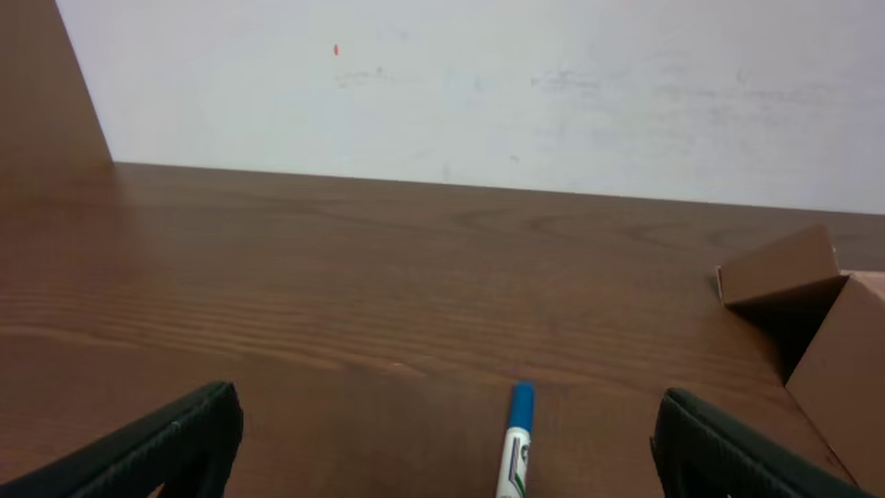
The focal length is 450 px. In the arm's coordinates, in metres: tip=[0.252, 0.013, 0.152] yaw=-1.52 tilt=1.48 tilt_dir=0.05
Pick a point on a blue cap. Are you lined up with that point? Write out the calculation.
Blue cap: at (523, 392)
Where the gripper would land if lowered vertically: below the image
Gap right in the image ≈ 0.059 m
Gap up in the image ≈ 0.148 m
Image right, in the arm's axes = (cos(yaw), sin(yaw)) = (cos(-1.52), sin(-1.52)) = (0.051, -0.999)
Image up, in the arm's axes = (-sin(yaw), cos(yaw)) = (0.999, 0.051)
Move = gap right · image right + gap up · image up = 0.059 · (0.051, -0.999) + 0.148 · (0.999, 0.051) = (0.151, -0.051) m
Goal = tip + move = (0.252, 0.013) + (0.151, -0.051) = (0.403, -0.038) m
Distance to move = √(0.151² + (-0.051)²) = 0.159 m
Lined up (within 0.02 m)? 0.159 ≥ 0.02, so no
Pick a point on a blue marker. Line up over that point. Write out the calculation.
Blue marker: at (517, 436)
Where the gripper would land if lowered vertically: below the image
Gap right in the image ≈ 0.049 m
Gap up in the image ≈ 0.109 m
Image right, in the arm's axes = (cos(yaw), sin(yaw)) = (cos(-1.52), sin(-1.52)) = (0.051, -0.999)
Image up, in the arm's axes = (-sin(yaw), cos(yaw)) = (0.999, 0.051)
Move = gap right · image right + gap up · image up = 0.049 · (0.051, -0.999) + 0.109 · (0.999, 0.051) = (0.111, -0.043) m
Goal = tip + move = (0.252, 0.013) + (0.111, -0.043) = (0.363, -0.030) m
Distance to move = √(0.111² + (-0.043)²) = 0.119 m
Lined up already (within 0.02 m)? 0.119 ≥ 0.02, so no
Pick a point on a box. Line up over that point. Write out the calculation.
Box: at (816, 302)
Where the gripper would land if lowered vertically: below the image
Gap right in the image ≈ 0.274 m
Gap up in the image ≈ 0.195 m
Image right, in the arm's axes = (cos(yaw), sin(yaw)) = (cos(-1.52), sin(-1.52)) = (0.051, -0.999)
Image up, in the arm's axes = (-sin(yaw), cos(yaw)) = (0.999, 0.051)
Move = gap right · image right + gap up · image up = 0.274 · (0.051, -0.999) + 0.195 · (0.999, 0.051) = (0.209, -0.264) m
Goal = tip + move = (0.252, 0.013) + (0.209, -0.264) = (0.461, -0.251) m
Distance to move = √(0.209² + (-0.264)²) = 0.337 m
Lined up already (within 0.02 m)? 0.337 ≥ 0.02, so no
